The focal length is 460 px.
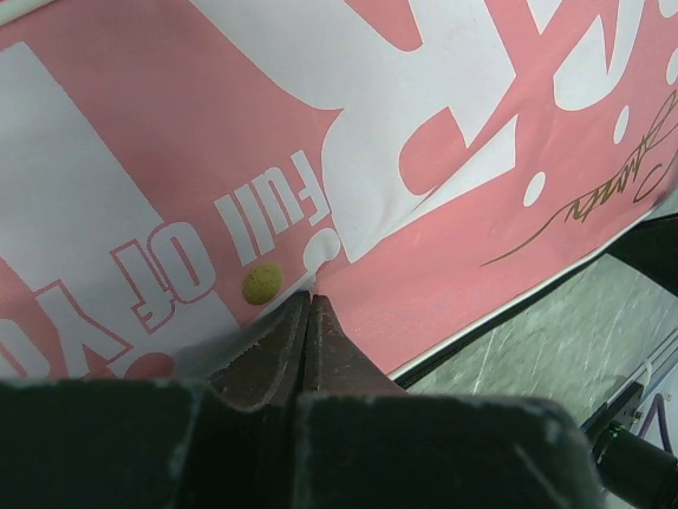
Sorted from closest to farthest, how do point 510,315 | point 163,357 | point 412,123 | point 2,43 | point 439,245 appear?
point 2,43 → point 163,357 → point 412,123 → point 439,245 → point 510,315

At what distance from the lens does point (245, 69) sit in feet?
0.353

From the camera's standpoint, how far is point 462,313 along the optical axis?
0.694 ft

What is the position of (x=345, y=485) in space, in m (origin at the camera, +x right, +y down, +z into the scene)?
(0.000, 0.015, 0.030)

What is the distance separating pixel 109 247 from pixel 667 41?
27.1cm

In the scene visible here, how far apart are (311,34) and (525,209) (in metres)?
0.133

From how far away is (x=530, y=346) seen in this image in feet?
1.014

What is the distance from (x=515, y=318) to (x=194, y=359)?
21.2cm

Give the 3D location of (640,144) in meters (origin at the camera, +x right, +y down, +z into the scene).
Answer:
(0.164, -0.060, 0.251)

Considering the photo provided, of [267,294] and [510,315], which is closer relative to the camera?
[267,294]

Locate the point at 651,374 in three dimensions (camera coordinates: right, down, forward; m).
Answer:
(0.387, 0.149, 0.575)

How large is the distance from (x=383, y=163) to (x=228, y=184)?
0.166 ft

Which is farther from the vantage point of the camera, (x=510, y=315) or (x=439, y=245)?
(x=510, y=315)

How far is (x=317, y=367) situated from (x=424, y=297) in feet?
0.367

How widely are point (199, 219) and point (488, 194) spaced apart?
0.387 ft

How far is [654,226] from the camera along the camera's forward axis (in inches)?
11.74

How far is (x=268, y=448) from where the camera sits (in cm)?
5.1

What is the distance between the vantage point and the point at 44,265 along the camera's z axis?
0.097 m

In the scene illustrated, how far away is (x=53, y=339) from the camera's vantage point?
0.103 m

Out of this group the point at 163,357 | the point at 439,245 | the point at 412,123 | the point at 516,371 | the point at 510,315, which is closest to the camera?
the point at 163,357

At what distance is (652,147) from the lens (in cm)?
26.2

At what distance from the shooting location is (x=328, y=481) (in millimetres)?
30

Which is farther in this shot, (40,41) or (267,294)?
(267,294)
